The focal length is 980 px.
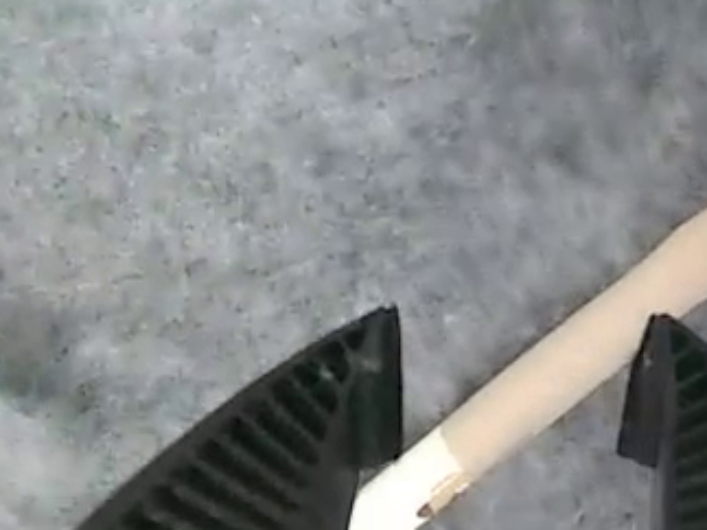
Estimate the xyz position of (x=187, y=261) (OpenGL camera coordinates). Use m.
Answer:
(-0.028, 0.001, -0.176)

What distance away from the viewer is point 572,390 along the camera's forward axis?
0.515 feet

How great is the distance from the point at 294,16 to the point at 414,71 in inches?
0.86

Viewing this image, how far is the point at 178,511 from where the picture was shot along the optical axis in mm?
98

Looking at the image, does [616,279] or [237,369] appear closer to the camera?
[616,279]

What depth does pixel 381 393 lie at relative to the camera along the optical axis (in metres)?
0.121

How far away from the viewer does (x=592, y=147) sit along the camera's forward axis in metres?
0.152

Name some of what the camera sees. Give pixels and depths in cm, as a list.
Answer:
- tan pencil (607, 338): 15.4 cm

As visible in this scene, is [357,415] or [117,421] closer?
[357,415]

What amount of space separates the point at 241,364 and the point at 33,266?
4.1 centimetres

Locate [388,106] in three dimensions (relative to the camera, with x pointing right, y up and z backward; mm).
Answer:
(6, 26, -160)

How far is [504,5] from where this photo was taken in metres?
0.152

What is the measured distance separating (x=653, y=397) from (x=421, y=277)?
5.9 cm

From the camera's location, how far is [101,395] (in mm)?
185

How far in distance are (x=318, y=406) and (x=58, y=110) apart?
0.289ft

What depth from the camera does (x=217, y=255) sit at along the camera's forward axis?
0.174 meters

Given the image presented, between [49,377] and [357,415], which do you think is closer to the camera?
[357,415]

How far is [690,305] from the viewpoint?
151 mm
